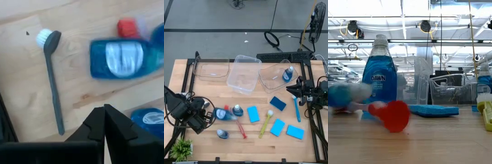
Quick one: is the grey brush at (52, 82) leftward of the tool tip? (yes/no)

yes

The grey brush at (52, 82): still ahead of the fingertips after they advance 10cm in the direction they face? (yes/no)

yes

